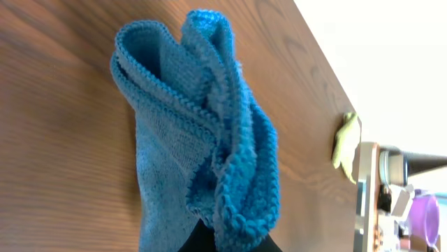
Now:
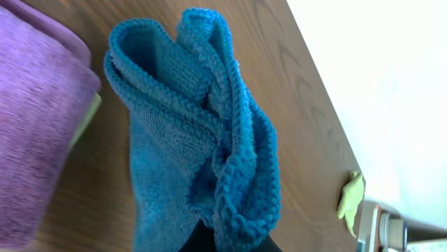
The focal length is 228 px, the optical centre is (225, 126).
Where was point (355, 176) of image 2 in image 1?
[350, 117]
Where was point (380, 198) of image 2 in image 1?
[379, 136]
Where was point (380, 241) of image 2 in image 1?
[380, 179]
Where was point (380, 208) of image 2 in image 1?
[378, 147]
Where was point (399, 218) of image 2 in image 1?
[399, 153]
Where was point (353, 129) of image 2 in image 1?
[342, 64]
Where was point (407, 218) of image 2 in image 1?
[406, 152]
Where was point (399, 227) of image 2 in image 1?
[399, 162]
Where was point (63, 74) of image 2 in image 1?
out of view
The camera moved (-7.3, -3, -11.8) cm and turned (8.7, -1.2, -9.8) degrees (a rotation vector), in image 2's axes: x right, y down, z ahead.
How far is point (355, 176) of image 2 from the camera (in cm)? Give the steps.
In image 1: (350, 117)
Lens distortion: small
Without the rotation = (350, 117) rotated by (-8.7, 1.2, 9.8) degrees = (355, 174)
Shift in y = 174 − 176 = -2 px, too small to triangulate
Estimated depth ≈ 82.9 cm
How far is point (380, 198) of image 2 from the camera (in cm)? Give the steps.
In image 1: (379, 136)
Lens distortion: small
Without the rotation = (379, 136) rotated by (-8.7, 1.2, 9.8) degrees = (383, 199)
Shift in x = 383 − 380 = 3 px, too small to triangulate
Estimated depth ≈ 118.1 cm
